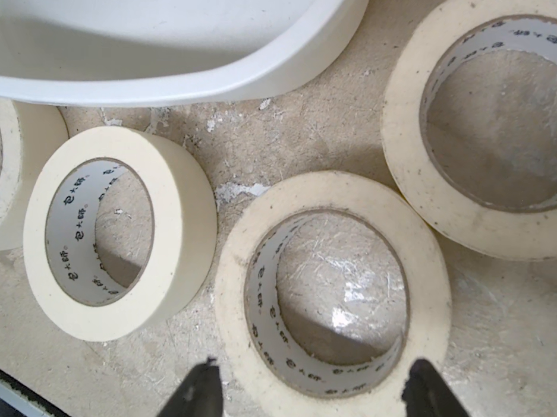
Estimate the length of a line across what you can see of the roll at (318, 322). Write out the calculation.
Physical size ≈ 11.5 cm
Edges: (263, 409), (399, 197)
Size in the image = √((399 - 263)² + (409 - 197)²) = 252 px
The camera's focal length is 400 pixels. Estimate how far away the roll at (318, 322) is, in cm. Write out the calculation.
Depth = focal length × physical size / size in the image = 400 × 11.5 / 252 = 18.3 cm
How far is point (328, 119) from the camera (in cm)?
23.7
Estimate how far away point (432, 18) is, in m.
0.187
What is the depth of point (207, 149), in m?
0.259
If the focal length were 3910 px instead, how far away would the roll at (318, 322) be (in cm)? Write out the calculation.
Depth = focal length × physical size / size in the image = 3910 × 11.5 / 252 = 178.4 cm
